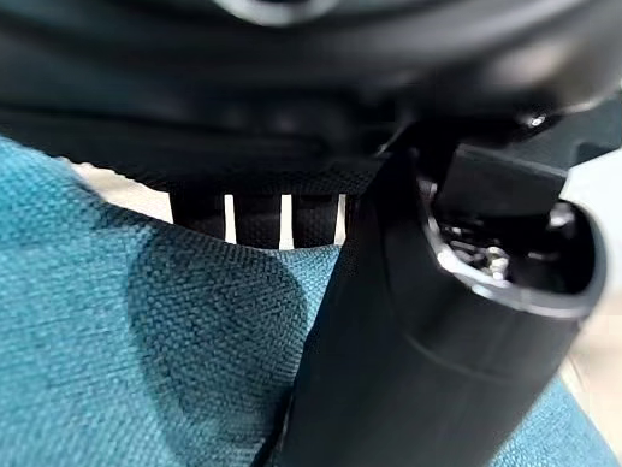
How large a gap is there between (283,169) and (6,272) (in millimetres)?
66

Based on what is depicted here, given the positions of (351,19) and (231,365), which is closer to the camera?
(351,19)

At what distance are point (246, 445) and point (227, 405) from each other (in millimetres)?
11

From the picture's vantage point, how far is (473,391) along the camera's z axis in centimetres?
6.1

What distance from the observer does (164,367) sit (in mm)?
81

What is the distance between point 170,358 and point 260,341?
2.0cm

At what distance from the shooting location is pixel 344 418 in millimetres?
72

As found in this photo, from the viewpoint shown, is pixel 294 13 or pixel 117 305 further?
pixel 117 305

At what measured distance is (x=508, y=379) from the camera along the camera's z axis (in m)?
0.06

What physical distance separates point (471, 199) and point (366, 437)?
4.8 centimetres

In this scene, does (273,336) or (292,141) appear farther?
(273,336)

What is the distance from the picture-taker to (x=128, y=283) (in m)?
0.08

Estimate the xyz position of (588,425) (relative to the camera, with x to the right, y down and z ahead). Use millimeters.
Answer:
(105, 73, 141)

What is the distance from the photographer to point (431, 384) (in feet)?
0.20

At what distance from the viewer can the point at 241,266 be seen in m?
0.09

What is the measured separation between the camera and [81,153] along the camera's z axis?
0.07 m

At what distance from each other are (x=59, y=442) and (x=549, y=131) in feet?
0.37

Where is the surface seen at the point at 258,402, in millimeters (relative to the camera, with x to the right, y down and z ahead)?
(-12, 40, 85)

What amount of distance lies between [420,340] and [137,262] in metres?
0.06

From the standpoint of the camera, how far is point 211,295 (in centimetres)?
8.4

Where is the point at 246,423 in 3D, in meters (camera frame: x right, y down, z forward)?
(-0.015, 0.044, 0.085)
